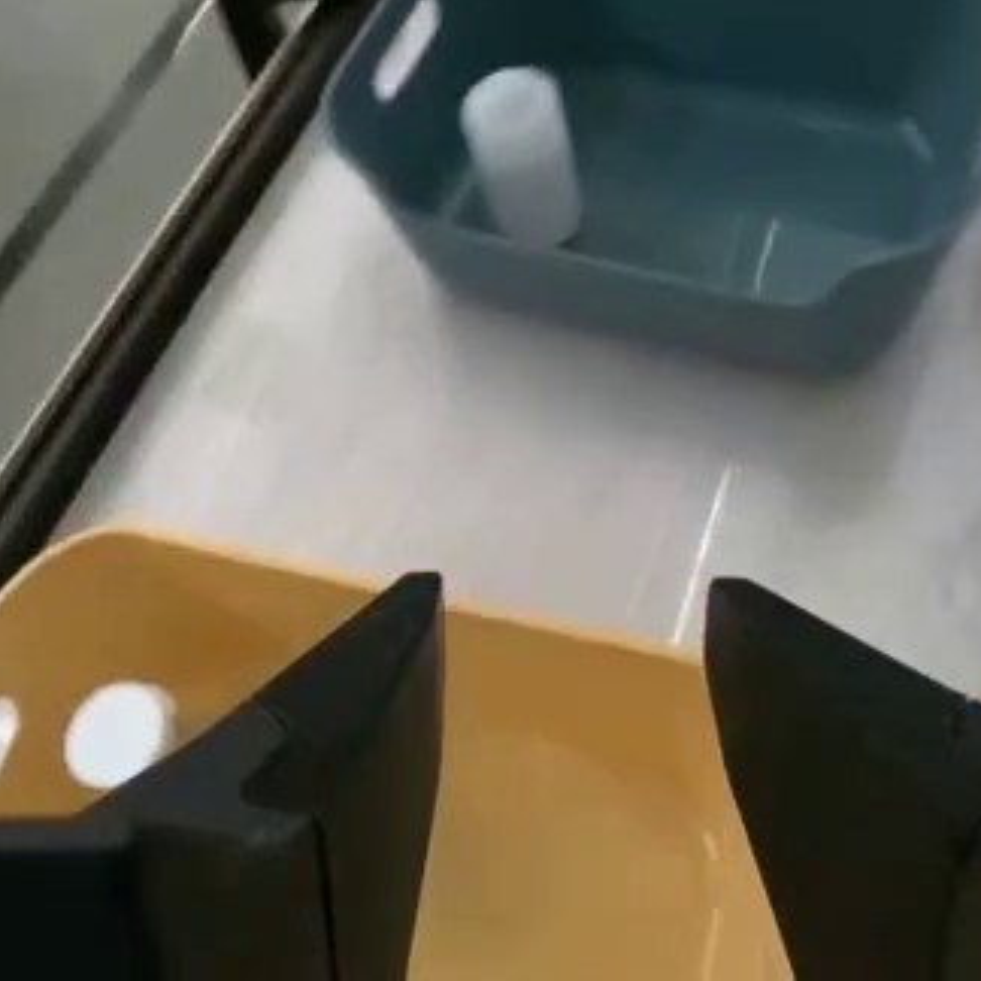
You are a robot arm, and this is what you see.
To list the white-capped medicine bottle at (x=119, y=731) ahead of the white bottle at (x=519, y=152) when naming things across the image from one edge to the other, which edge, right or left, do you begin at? left
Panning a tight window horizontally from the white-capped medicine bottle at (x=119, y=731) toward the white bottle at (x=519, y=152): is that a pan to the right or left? right
